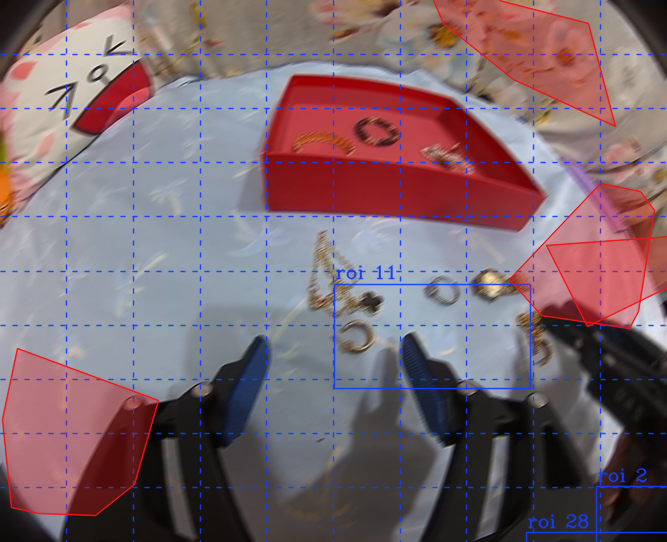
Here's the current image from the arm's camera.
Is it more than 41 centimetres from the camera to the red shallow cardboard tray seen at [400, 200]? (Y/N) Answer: N.
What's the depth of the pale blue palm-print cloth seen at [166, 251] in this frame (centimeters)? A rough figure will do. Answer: 15 centimetres or so.
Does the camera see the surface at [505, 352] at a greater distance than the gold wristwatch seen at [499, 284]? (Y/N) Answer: N.
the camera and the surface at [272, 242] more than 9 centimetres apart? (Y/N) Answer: Y.
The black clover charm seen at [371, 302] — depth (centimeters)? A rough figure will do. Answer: About 14 centimetres.
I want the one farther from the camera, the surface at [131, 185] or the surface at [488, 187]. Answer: My answer is the surface at [131, 185].
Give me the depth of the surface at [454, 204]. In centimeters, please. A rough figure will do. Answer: 18 centimetres from the camera.
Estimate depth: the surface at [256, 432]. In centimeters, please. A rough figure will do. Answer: Somewhere near 10 centimetres.
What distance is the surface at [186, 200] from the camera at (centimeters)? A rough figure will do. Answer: 18 centimetres.
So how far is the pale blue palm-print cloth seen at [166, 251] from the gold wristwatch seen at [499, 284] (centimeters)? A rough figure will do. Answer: Looks like 23 centimetres.
